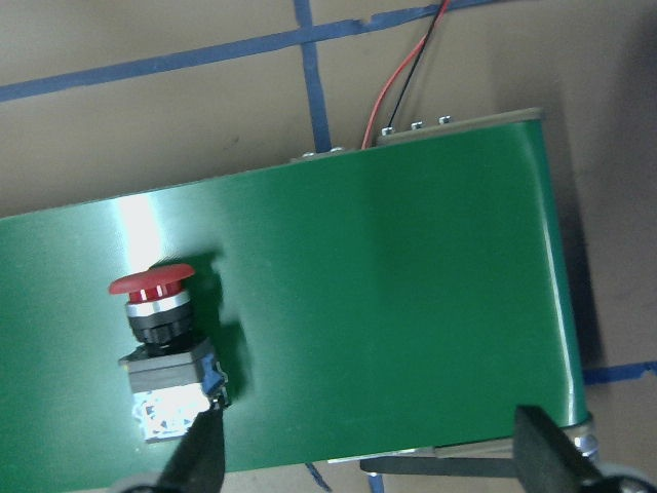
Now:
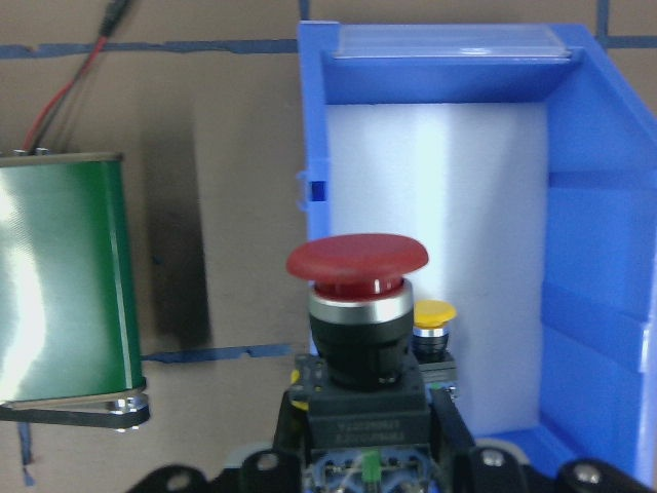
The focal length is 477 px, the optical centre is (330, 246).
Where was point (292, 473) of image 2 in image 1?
on the gripper
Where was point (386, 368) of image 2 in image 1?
moved
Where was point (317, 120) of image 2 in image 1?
out of view
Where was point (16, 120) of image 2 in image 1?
[350, 107]
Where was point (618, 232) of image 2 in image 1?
out of view
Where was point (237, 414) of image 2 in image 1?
[640, 455]
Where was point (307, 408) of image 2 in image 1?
moved
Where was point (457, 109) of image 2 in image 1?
out of view
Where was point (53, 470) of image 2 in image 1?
out of view
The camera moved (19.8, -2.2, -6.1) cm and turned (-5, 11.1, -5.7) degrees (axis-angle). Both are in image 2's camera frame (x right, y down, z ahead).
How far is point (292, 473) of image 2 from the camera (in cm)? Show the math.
Match in image 1: it moves with the camera, so can't triangulate
Depth by eye ≈ 10.8 cm
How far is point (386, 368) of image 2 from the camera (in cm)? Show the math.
Match in image 1: it moved, so can't triangulate
Depth by eye ≈ 13.8 cm
